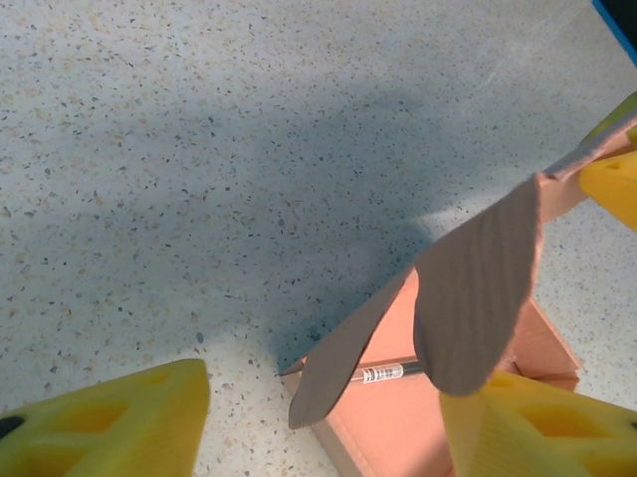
- Estimate depth: the spot at pixel <151, 355>.
- Roughly 0.189 m from the viewpoint.
- the depth at the spot at pixel <445, 70>?
- About 0.386 m.
- What's the camera-distance offset of the spot at pixel <635, 300> beyond the spot at pixel <124, 202>?
- by 0.140 m
- How far into the scene is the spot at pixel <75, 259>, counting from the camera?
- It's about 0.193 m away.
- depth of the spot at pixel <300, 329>
- Somewhere near 0.223 m.
